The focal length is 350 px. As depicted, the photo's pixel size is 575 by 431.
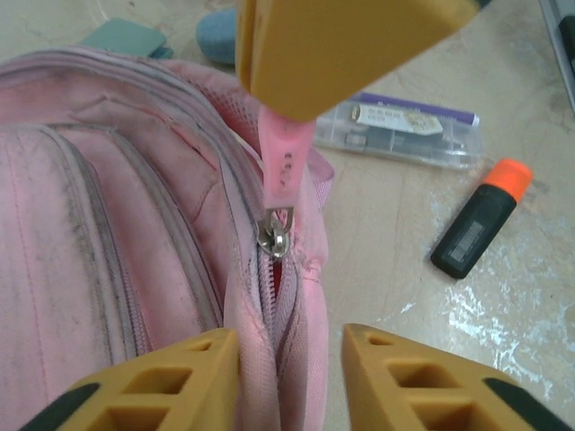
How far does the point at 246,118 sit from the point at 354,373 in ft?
0.343

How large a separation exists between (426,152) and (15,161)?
0.259 metres

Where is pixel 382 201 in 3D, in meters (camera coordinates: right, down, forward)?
(0.072, -0.009, 0.257)

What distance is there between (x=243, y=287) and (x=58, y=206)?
98 mm

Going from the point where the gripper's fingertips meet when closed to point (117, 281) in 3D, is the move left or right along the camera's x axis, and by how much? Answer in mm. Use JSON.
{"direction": "left", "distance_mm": 63}

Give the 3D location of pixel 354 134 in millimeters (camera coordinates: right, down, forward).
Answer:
(55, -62, 274)

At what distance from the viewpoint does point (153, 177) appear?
0.534ft

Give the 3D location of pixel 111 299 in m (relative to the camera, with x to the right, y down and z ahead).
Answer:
(-0.063, 0.031, 0.127)

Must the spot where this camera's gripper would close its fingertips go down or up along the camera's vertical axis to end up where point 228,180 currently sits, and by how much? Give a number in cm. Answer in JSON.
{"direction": "up", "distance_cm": 4.5}

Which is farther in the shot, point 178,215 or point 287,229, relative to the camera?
point 178,215

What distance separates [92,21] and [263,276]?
1.311 feet

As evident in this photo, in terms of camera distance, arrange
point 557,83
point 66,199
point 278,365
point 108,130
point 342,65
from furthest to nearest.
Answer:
point 557,83 > point 108,130 > point 66,199 > point 278,365 > point 342,65

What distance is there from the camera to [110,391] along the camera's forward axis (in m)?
0.062

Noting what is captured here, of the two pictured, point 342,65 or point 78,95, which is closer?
point 342,65

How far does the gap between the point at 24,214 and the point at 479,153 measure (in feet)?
0.949

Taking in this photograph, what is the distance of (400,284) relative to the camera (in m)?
0.224

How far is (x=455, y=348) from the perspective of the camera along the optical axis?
204mm

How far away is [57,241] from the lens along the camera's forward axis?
0.138m

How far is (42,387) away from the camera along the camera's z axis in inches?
4.66

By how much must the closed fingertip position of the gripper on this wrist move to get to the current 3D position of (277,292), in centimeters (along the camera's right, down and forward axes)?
(-0.3, -1.1, 1.1)

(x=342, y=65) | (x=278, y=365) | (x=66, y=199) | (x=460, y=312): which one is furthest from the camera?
(x=460, y=312)

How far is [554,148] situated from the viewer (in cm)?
28.7

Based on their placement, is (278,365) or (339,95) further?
(278,365)

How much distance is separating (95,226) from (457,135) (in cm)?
25.8

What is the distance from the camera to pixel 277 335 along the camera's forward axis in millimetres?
101

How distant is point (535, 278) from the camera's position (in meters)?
0.227

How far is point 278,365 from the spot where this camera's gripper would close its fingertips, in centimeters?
1.2
